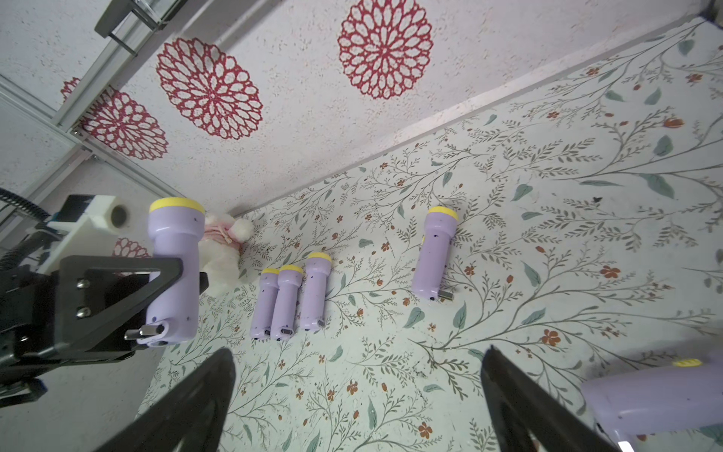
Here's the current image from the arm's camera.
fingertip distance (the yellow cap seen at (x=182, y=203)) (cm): 23
